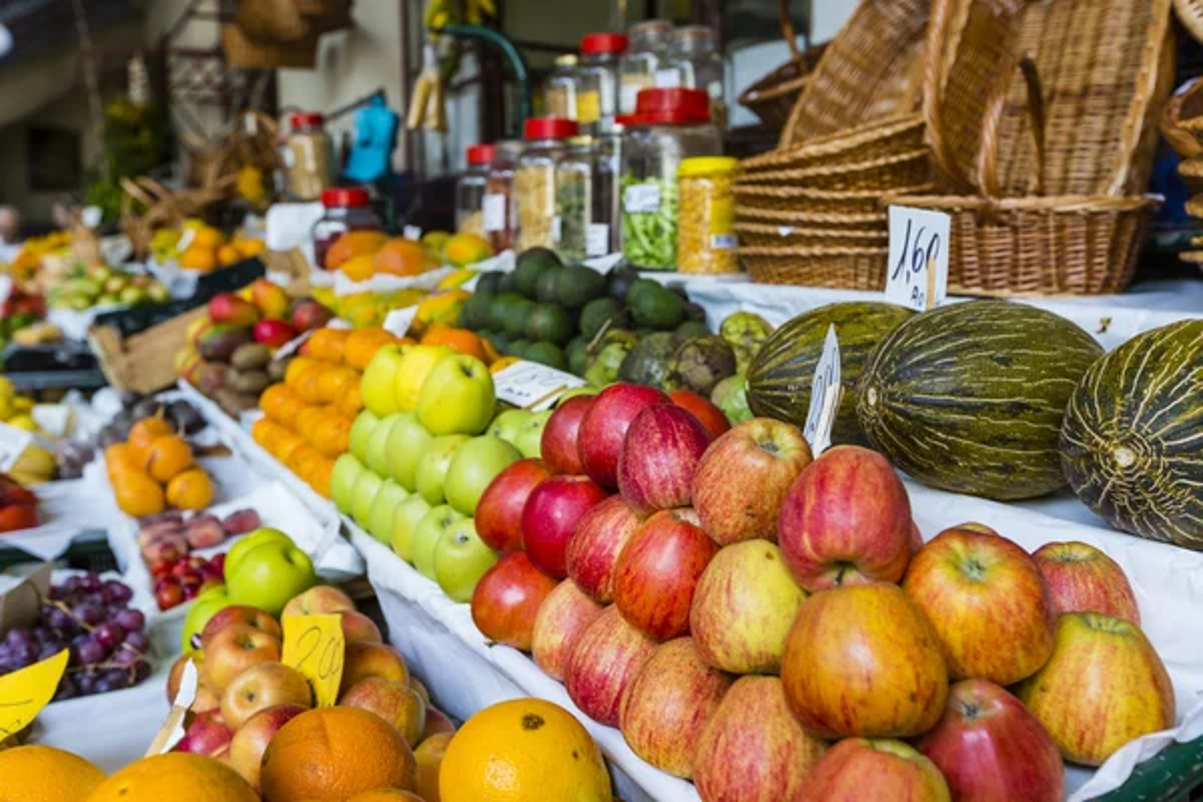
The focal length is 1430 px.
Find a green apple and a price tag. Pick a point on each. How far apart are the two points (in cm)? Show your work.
Green apple: at (271, 576), depth ≈ 143.2 cm
Price tag: at (825, 395), depth ≈ 98.5 cm
Offset across the image ≈ 51.6 cm
Depth offset = 143.2 - 98.5 = 44.7 cm
Straight-line distance = sqrt(offset across the image^2 + depth offset^2) = sqrt(51.6^2 + 44.7^2) = 68.3 cm
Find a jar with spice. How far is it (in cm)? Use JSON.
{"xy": [658, 171], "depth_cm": 176.8}
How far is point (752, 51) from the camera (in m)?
2.320
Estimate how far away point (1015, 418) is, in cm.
104.4
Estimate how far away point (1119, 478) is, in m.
0.975
